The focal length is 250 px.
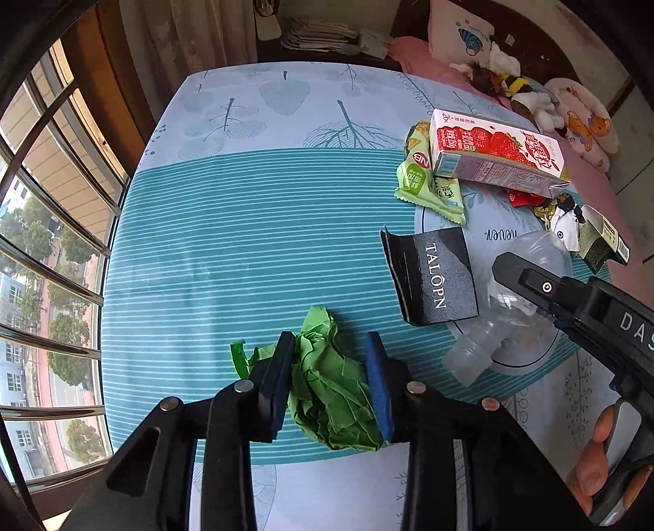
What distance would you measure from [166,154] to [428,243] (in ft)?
0.73

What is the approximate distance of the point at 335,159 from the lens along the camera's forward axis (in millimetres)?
182

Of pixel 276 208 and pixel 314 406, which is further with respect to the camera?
pixel 276 208

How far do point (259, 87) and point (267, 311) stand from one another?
0.24 m

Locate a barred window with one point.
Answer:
[49, 253]

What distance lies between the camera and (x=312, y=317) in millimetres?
129

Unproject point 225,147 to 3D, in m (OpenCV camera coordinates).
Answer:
(-0.082, -0.106, 0.177)

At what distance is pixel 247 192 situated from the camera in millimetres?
163

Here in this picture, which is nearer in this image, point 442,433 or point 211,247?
point 442,433

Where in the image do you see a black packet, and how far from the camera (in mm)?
[433,278], 138 mm

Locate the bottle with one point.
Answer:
(482, 351)

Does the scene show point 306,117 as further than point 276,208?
Yes

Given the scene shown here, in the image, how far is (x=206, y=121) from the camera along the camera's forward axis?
0.19 metres

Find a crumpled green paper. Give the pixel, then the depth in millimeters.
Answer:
(331, 404), 97 millimeters

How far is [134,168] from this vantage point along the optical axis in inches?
18.55

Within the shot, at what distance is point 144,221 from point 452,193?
236 mm

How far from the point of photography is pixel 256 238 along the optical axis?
5.98 inches

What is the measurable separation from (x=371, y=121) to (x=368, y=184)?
87 millimetres

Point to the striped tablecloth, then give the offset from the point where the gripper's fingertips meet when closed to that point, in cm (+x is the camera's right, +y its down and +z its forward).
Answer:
[229,253], offset (-5.9, -4.9, 1.6)

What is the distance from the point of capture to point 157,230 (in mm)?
146

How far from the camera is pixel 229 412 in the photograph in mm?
64

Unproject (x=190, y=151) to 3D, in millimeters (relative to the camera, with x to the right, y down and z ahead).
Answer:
(-115, -106, 172)
